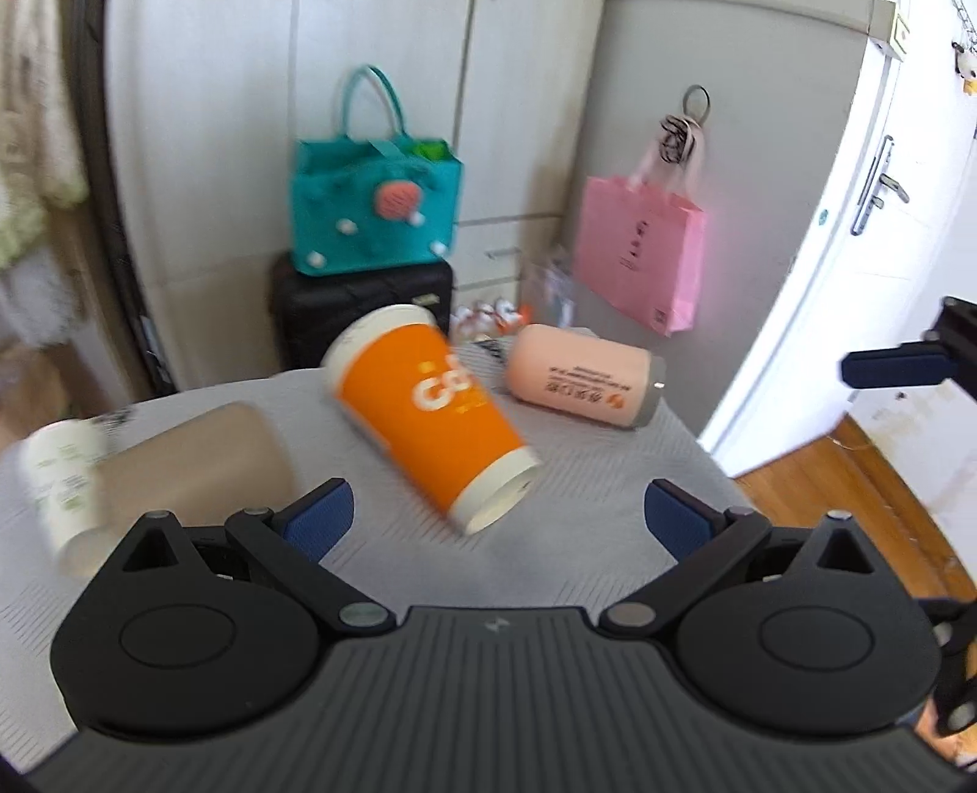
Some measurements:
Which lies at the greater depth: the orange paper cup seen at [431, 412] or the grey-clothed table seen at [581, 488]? The grey-clothed table
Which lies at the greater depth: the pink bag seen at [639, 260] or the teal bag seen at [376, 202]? The pink bag
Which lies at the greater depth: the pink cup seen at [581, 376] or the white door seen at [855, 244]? The white door
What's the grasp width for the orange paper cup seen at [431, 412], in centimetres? 7.0 centimetres
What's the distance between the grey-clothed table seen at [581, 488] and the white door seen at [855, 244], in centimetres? 81.6 centimetres
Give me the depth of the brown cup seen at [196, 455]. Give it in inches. 7.5 inches
